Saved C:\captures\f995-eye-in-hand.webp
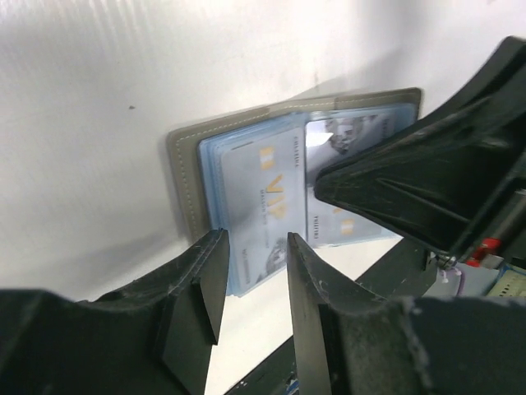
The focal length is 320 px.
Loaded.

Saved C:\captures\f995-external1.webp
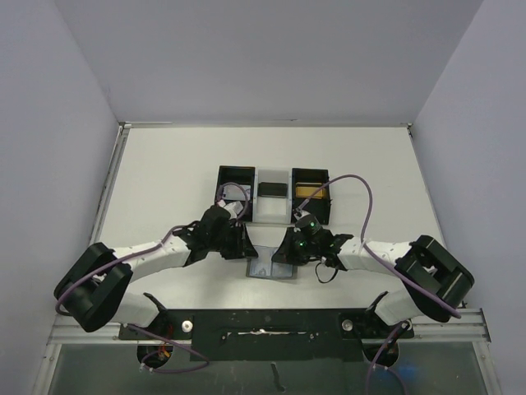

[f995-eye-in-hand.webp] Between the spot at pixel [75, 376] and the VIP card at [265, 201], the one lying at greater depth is the VIP card at [265, 201].
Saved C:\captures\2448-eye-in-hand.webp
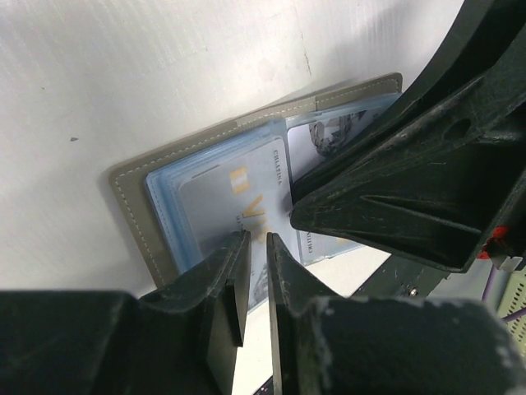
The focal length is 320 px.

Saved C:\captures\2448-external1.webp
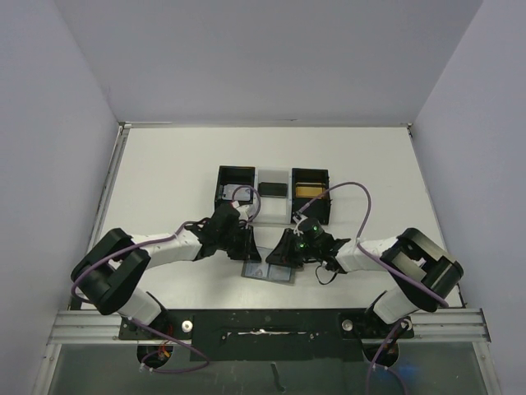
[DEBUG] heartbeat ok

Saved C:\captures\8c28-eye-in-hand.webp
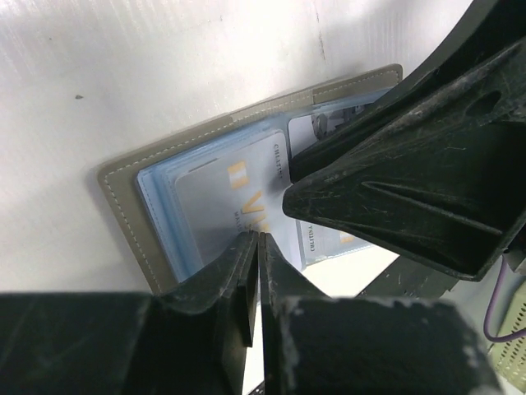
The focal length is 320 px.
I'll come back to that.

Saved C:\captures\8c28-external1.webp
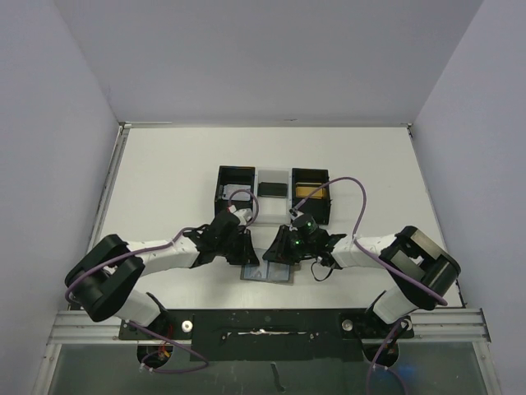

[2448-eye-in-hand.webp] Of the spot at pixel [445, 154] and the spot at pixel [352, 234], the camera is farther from the spot at pixel [352, 234].
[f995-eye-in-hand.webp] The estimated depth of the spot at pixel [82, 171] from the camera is 0.128 m.
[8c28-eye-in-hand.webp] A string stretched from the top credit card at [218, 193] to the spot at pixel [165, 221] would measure 0.025 m.
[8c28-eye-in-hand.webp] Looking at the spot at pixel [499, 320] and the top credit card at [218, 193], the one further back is the spot at pixel [499, 320].
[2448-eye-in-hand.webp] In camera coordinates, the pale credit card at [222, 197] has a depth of 0.144 m.
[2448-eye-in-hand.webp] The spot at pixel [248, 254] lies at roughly 0.146 m from the camera.
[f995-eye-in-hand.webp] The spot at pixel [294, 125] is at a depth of 0.175 m.
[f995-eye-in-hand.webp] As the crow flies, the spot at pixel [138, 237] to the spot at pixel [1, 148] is 0.063 m.
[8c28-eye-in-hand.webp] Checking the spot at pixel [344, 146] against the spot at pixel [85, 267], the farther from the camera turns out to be the spot at pixel [344, 146].
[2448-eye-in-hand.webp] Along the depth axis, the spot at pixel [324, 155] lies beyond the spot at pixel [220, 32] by 0.044 m.
